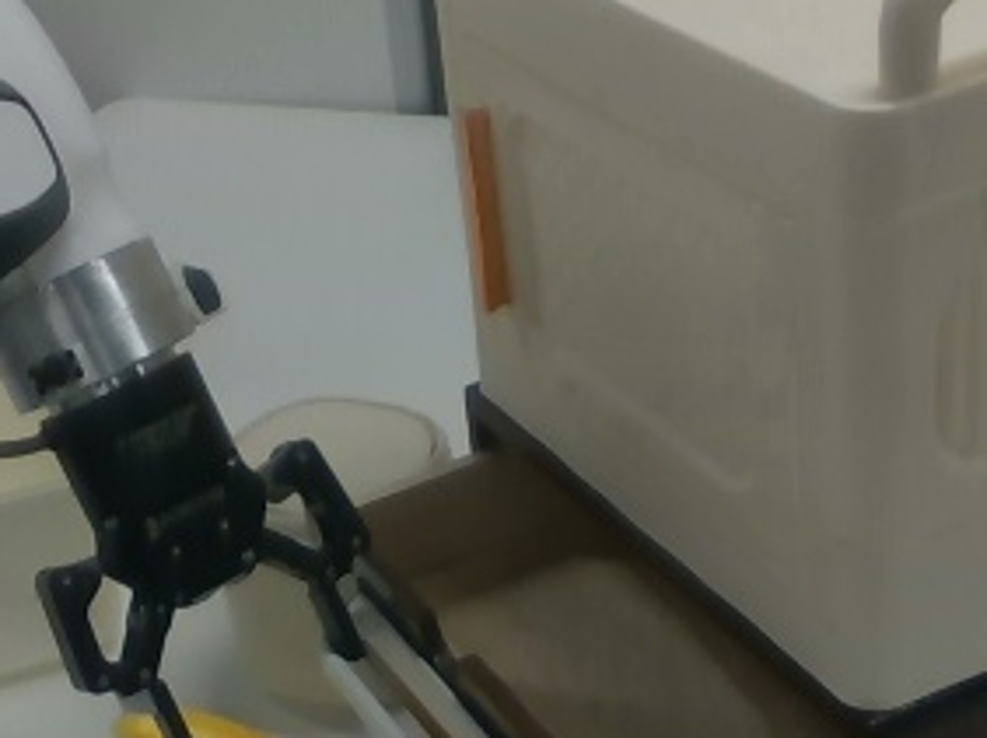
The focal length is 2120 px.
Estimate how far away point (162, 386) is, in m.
0.917
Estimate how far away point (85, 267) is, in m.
0.896
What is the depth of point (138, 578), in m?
0.940
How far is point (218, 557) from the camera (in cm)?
95.4
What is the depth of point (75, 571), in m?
0.935
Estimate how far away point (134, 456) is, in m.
0.915
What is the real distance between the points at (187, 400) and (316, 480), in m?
0.079
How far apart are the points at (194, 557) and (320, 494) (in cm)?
6.7
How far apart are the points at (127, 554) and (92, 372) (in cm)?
8.6
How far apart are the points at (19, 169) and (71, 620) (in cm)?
19.9
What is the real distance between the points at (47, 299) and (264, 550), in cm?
15.0
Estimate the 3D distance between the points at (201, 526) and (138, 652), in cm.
6.3
